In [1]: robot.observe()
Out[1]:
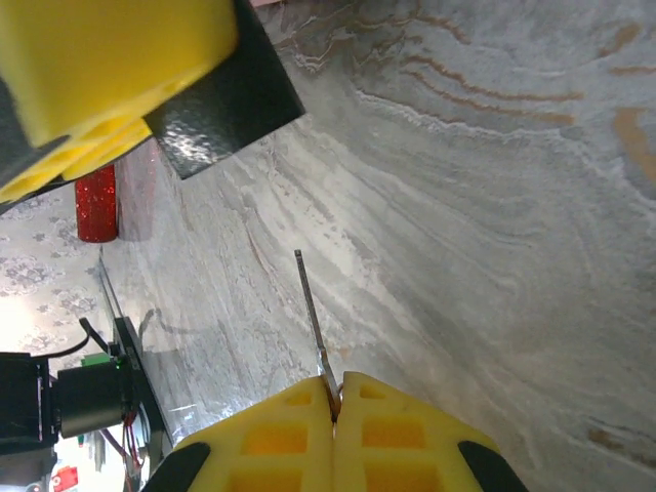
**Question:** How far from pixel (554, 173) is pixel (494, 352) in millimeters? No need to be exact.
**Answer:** Approx. 35 mm.

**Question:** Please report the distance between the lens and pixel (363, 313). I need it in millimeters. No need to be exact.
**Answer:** Approx. 109 mm.

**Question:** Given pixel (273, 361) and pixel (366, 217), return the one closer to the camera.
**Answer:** Pixel (366, 217).

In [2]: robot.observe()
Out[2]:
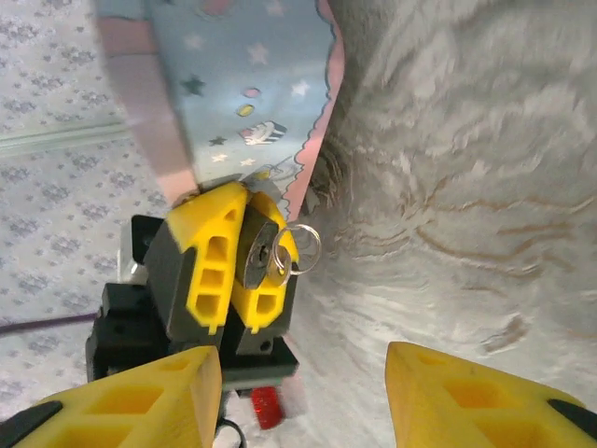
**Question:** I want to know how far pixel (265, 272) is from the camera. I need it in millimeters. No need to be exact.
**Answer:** Approx. 142 mm.

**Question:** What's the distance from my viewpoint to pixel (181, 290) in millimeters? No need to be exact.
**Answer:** Approx. 142 mm.

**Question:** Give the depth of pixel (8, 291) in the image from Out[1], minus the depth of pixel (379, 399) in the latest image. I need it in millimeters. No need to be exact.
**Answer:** 339 mm.

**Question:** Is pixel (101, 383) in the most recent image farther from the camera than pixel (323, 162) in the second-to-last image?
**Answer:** Nope.

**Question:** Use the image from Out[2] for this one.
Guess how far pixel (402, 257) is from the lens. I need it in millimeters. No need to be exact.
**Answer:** Approx. 162 mm.

